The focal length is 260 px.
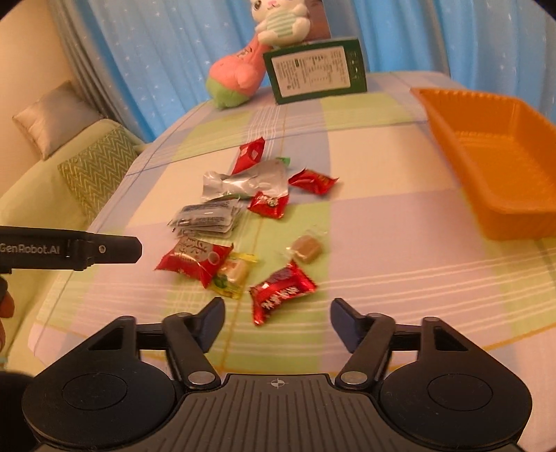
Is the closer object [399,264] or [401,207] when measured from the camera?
[399,264]

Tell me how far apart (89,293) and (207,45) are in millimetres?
965

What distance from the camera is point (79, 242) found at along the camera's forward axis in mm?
119

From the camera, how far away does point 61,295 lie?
28.8 cm

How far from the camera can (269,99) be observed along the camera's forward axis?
1.882 feet

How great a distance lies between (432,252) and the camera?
0.640 feet

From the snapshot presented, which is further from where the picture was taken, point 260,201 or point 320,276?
point 260,201

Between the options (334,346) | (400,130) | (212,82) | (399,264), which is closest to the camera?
(334,346)

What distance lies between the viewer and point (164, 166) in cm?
46.2

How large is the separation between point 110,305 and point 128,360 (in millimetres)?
245

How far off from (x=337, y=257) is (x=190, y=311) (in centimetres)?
13.8

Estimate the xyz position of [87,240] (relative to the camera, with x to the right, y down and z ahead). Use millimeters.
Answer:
(-112, 0, 125)

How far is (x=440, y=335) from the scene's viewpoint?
74 millimetres

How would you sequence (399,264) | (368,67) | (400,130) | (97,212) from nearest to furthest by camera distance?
(399,264), (400,130), (368,67), (97,212)

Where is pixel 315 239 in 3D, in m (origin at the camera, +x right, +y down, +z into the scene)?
(0.036, -0.001, 0.240)

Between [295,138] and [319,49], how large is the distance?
9.44 inches

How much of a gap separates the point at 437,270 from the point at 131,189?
49.9 cm

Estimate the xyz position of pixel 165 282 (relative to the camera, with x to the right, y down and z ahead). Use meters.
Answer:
(-0.116, 0.043, 0.251)

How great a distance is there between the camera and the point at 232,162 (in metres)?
0.389

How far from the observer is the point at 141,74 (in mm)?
999

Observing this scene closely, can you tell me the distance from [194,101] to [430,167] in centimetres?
112.9

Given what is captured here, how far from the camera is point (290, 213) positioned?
0.273m

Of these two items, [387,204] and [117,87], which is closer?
[387,204]
